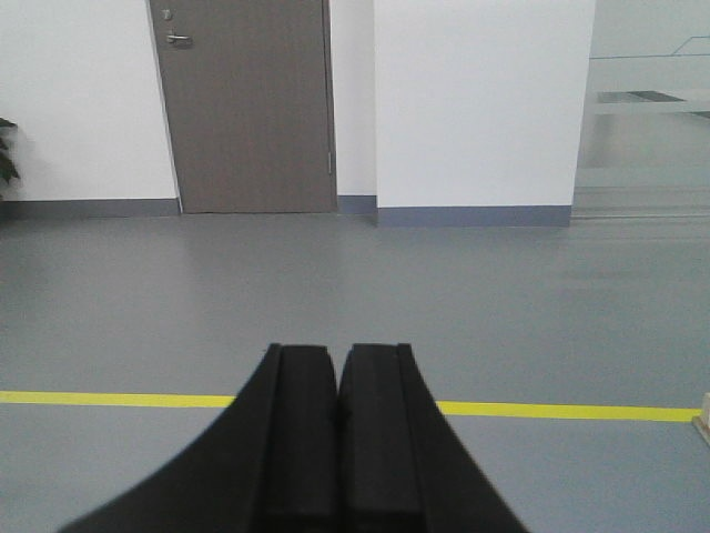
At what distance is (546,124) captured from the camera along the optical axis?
8.461 ft

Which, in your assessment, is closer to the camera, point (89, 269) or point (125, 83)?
point (89, 269)

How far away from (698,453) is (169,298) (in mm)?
1794

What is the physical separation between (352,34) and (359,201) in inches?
34.00

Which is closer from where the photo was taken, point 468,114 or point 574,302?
point 574,302

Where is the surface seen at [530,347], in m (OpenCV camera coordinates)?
(0.602, 0.332, 1.749)

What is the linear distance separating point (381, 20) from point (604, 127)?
46.52 inches

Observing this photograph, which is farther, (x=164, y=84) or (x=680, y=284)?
(x=164, y=84)

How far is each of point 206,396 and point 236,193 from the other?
1.705 m

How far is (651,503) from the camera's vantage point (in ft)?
3.834

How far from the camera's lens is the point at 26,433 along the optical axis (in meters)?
1.476

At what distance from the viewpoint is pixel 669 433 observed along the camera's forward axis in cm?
136.3

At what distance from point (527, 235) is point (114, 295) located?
73.25 inches

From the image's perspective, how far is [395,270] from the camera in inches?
91.86

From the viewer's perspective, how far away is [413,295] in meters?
2.104

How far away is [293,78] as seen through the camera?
9.327ft

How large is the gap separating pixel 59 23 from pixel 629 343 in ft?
9.801

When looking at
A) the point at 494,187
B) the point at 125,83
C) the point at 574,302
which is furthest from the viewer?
the point at 125,83

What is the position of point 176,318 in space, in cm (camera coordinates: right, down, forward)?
(-60.9, 28.1, 204.2)

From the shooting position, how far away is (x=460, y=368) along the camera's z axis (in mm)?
1655

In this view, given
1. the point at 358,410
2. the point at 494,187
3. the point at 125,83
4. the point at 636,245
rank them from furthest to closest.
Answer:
the point at 125,83
the point at 494,187
the point at 636,245
the point at 358,410

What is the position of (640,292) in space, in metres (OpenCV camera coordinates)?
(1.109, 0.186, 2.047)

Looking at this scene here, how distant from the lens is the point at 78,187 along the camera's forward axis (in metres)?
3.179
